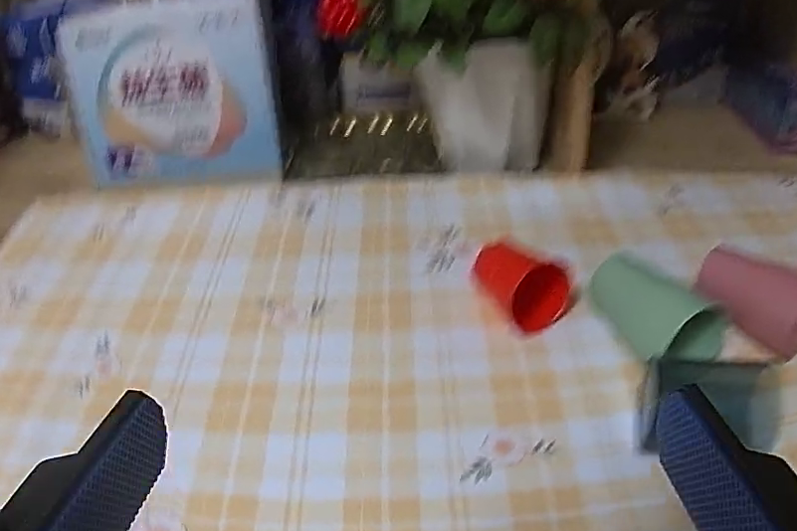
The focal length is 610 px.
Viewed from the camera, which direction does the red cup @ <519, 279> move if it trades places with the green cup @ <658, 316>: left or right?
Right.
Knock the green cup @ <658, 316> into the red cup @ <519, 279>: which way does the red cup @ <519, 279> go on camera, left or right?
Left.
